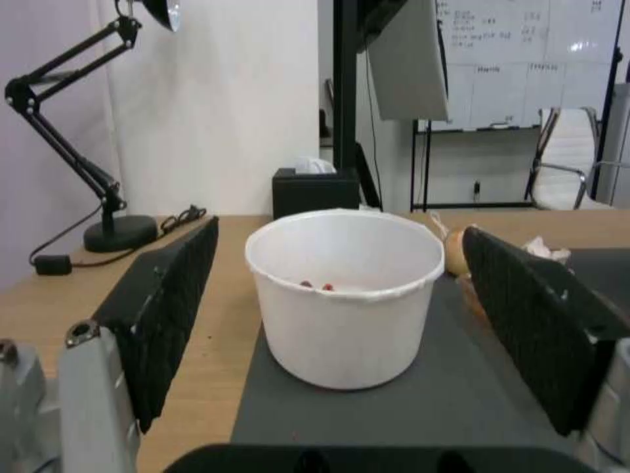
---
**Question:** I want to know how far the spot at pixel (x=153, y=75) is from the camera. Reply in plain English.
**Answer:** In this image, the depth of the spot at pixel (x=153, y=75) is roughly 783 millimeters.

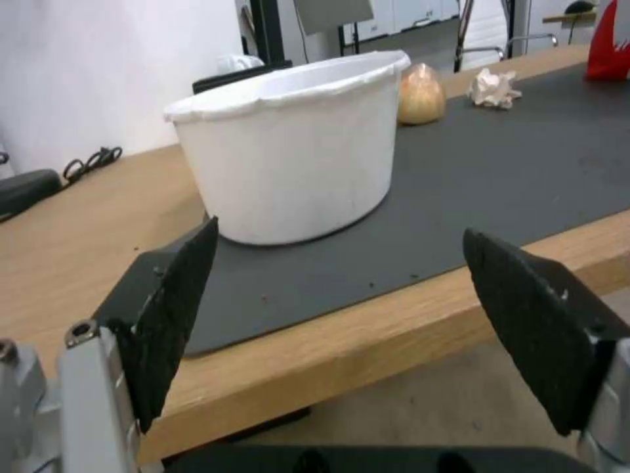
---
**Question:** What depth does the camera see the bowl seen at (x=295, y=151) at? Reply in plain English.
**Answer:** Looking through the camera, the bowl seen at (x=295, y=151) is about 220 millimeters away.

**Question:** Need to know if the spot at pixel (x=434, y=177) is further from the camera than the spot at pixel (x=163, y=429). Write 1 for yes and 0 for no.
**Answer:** 1

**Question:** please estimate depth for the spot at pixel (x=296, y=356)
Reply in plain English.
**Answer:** The distance from the camera to the spot at pixel (x=296, y=356) is 177 millimeters.

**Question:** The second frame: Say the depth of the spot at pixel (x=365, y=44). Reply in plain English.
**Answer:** Looking through the camera, the spot at pixel (x=365, y=44) is about 2732 millimeters away.

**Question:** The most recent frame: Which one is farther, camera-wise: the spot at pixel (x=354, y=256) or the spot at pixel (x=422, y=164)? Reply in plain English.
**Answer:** Given the spot at pixel (x=354, y=256) and the spot at pixel (x=422, y=164), the farther one from the lens is the spot at pixel (x=422, y=164).

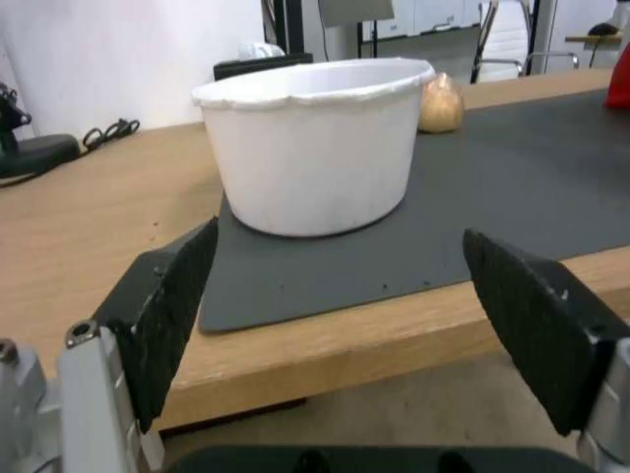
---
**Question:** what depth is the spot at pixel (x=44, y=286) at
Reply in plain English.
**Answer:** The distance between the lens and the spot at pixel (x=44, y=286) is 255 millimeters.

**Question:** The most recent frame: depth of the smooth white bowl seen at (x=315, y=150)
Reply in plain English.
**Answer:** The distance from the camera to the smooth white bowl seen at (x=315, y=150) is 228 millimeters.

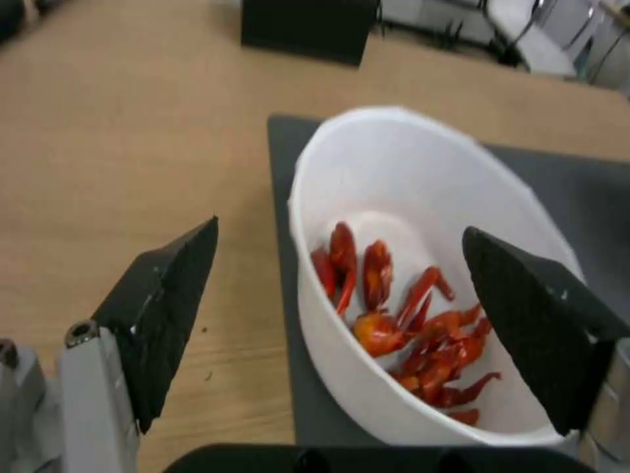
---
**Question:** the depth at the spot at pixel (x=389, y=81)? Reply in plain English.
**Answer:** The spot at pixel (x=389, y=81) has a depth from the camera of 540 millimeters.

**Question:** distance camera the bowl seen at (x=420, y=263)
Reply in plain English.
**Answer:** From the viewpoint of this photo, the bowl seen at (x=420, y=263) is 326 millimeters away.

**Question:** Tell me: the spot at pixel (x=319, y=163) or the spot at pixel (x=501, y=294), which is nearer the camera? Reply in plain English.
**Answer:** Of the spot at pixel (x=319, y=163) and the spot at pixel (x=501, y=294), the one in front from the camera's view is the spot at pixel (x=501, y=294).

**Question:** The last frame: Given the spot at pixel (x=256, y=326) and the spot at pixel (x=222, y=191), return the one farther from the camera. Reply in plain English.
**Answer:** Of the spot at pixel (x=256, y=326) and the spot at pixel (x=222, y=191), the one farther from the camera is the spot at pixel (x=222, y=191).

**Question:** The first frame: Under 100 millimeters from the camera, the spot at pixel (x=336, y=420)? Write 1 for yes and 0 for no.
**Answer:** 0

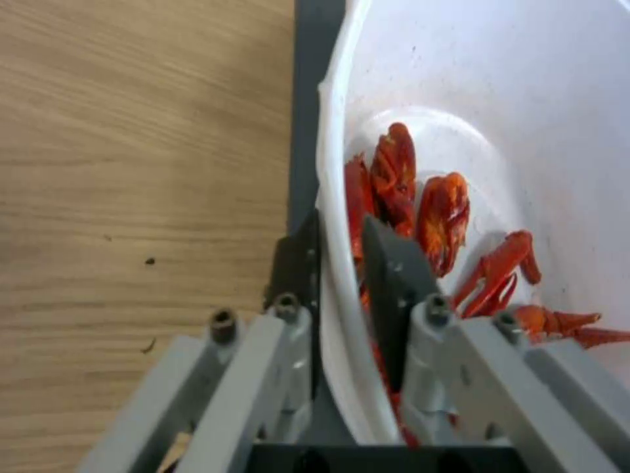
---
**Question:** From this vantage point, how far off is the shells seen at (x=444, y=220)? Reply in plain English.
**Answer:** The range from the camera to the shells seen at (x=444, y=220) is 174 millimeters.

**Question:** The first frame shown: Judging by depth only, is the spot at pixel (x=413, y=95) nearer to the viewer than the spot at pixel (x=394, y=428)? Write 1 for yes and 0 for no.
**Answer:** 0

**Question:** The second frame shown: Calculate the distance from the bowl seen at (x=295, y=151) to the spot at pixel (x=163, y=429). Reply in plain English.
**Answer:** The distance from the bowl seen at (x=295, y=151) to the spot at pixel (x=163, y=429) is 148 millimeters.

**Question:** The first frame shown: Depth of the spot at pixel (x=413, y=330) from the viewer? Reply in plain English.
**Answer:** The spot at pixel (x=413, y=330) has a depth from the camera of 317 millimeters.

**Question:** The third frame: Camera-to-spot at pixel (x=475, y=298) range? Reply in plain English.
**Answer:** The spot at pixel (x=475, y=298) appears at a camera distance of 202 millimeters.

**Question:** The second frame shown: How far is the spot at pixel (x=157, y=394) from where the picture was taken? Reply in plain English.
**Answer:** The camera is separated from the spot at pixel (x=157, y=394) by 85 millimeters.

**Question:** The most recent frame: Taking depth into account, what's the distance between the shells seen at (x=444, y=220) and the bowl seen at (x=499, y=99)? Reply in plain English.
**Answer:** The vector from the shells seen at (x=444, y=220) to the bowl seen at (x=499, y=99) has a length of 70 millimeters.

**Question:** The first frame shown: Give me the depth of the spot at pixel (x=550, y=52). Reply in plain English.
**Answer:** Measured from the camera, the spot at pixel (x=550, y=52) is 2651 millimeters away.

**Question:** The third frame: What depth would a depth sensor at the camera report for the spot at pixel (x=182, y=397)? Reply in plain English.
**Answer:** The depth at the spot at pixel (x=182, y=397) is 178 millimeters.

